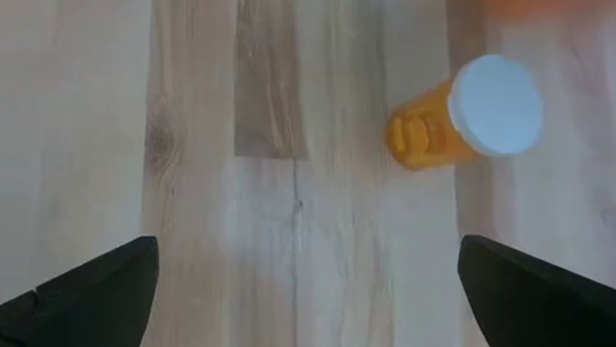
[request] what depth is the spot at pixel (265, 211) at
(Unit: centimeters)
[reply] I'd say 22.2 centimeters.
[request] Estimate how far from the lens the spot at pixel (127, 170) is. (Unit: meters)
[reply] I'd say 0.201 meters.
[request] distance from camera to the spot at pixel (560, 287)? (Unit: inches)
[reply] That's 3.1 inches.
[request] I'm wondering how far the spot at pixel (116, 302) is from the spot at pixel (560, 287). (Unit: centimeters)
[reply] Close to 7.9 centimeters.
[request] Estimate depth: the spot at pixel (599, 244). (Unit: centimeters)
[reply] The depth is 29.9 centimeters.
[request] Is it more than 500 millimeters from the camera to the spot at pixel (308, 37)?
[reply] No
